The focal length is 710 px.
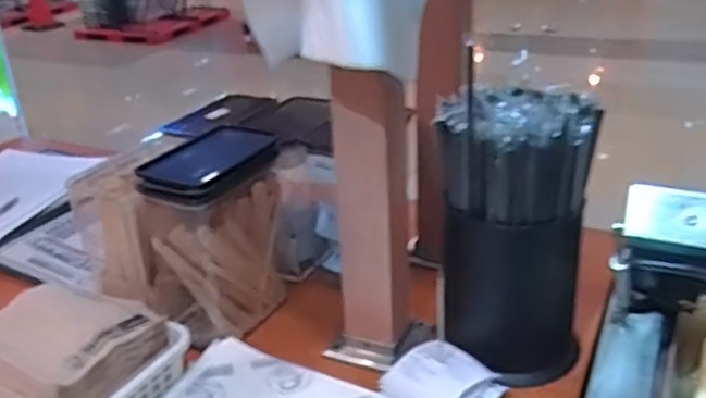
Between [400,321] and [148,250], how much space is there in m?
0.26

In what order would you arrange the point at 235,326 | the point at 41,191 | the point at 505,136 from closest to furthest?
1. the point at 505,136
2. the point at 235,326
3. the point at 41,191

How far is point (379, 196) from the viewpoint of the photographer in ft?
2.04

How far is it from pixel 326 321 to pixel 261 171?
0.625ft

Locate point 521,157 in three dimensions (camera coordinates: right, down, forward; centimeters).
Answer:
(13.4, -3.3, 56.5)

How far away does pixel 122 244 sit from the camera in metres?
0.70

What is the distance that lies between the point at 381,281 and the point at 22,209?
0.63m

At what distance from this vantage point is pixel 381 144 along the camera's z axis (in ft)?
1.96

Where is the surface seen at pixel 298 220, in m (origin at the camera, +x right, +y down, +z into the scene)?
(-0.062, 0.024, 0.813)

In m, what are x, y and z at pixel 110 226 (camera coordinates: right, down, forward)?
(-0.236, 0.027, 0.691)

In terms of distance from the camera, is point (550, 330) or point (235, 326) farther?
point (235, 326)

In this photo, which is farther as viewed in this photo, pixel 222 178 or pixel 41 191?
pixel 41 191

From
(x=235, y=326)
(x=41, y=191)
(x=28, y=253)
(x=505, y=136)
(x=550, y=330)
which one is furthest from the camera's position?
(x=41, y=191)

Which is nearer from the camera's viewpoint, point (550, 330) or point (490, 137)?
point (490, 137)

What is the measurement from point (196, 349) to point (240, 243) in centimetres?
11.5

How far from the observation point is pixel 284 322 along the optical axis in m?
0.77

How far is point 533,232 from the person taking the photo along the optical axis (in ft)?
1.97

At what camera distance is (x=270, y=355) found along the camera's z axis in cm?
70.5

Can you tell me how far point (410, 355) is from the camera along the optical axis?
65.2 centimetres

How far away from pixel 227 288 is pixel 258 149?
149mm

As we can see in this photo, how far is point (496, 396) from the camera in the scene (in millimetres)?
589

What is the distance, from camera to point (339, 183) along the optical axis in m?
0.63

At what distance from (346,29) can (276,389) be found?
0.33 meters
